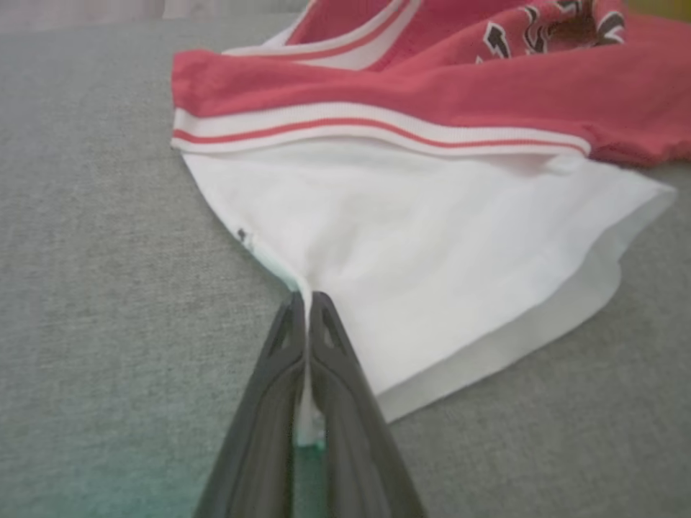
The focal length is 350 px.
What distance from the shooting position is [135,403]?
0.08 meters

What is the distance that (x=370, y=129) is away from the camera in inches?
5.45

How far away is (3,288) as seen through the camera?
0.09 meters

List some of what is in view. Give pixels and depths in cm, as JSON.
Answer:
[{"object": "white sleeve", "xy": [422, 245], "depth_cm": 11.8}]

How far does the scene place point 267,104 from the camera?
0.14 m

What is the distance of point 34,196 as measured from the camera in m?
0.12

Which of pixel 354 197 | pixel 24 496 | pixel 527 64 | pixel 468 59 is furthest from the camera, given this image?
pixel 468 59

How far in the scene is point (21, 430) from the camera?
7.5 cm

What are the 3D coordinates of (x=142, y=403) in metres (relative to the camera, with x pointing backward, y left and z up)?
(-0.083, 0.052, -0.037)

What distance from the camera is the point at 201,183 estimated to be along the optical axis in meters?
0.12

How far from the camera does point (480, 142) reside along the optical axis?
0.468 feet

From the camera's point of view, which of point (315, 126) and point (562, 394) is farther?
point (315, 126)

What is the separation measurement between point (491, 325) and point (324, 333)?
0.161ft

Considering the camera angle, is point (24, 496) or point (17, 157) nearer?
point (24, 496)

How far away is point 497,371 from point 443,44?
15.4cm

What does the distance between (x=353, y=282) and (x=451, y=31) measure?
6.70 inches

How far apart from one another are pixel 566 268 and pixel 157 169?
0.475 ft

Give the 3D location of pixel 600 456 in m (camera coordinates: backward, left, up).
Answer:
(-0.096, -0.068, -0.052)
